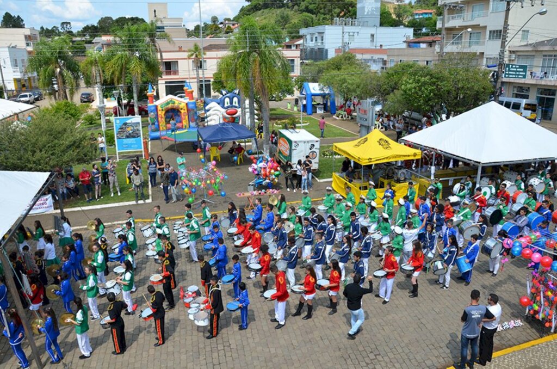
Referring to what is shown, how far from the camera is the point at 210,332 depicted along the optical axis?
9688 mm

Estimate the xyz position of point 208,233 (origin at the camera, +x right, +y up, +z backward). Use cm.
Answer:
(-226, -157, -1414)

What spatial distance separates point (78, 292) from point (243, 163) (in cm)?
1437

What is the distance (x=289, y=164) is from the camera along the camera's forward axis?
67.4 ft

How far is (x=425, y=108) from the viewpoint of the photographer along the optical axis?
27344 millimetres

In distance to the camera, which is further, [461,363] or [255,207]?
[255,207]

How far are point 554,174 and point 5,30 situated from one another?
8442 cm

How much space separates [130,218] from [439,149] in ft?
41.5

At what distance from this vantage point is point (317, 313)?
10.6m

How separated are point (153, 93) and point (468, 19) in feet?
112

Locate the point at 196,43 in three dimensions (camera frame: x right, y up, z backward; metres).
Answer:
(-10.63, 18.21, -56.41)

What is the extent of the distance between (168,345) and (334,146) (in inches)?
506

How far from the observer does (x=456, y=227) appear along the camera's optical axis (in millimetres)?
12961

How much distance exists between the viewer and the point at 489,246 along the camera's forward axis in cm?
1146

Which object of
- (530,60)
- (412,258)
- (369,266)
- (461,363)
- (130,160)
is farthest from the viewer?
(530,60)

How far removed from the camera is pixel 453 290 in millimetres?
11539

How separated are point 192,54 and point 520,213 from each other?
42.9m

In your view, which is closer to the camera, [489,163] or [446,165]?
[489,163]

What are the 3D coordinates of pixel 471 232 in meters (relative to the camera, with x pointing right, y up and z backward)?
(5.20, -1.28, -11.75)

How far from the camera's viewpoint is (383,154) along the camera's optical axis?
57.6 feet

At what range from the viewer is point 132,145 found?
25344 mm

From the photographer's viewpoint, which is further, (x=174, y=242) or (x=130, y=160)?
(x=130, y=160)

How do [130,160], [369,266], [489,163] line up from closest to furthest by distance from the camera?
[369,266] → [489,163] → [130,160]
